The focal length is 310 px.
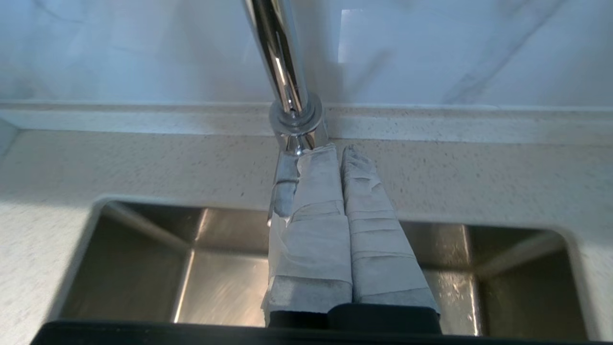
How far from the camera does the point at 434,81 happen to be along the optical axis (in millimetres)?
277

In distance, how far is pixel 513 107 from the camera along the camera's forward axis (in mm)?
292

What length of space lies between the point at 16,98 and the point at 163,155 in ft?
0.638

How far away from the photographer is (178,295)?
0.507 meters

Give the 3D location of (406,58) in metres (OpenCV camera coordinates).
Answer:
(0.084, -0.098, 0.260)

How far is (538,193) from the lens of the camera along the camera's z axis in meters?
0.300

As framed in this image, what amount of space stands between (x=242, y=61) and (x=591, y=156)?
35.9cm

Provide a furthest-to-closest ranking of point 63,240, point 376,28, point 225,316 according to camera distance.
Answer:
1. point 225,316
2. point 63,240
3. point 376,28

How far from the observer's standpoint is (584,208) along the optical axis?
288 millimetres

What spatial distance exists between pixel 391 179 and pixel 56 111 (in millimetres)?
410

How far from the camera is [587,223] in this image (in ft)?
0.928

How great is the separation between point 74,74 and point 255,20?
27.3 cm

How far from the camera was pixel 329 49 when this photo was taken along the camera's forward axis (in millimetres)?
260

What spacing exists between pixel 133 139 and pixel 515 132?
0.440 m

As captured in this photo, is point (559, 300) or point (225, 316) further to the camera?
point (225, 316)

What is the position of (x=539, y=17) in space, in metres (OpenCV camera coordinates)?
(0.166, -0.112, 0.218)

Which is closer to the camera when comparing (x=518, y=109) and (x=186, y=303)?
(x=518, y=109)

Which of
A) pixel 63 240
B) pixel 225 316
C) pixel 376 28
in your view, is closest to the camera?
pixel 376 28

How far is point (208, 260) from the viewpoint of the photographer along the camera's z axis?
0.535m

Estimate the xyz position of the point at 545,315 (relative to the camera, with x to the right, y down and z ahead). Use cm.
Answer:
(24.6, 14.7, 31.4)

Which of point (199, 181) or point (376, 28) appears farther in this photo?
point (199, 181)

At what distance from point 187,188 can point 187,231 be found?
5.36 inches

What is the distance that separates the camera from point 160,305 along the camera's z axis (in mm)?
467
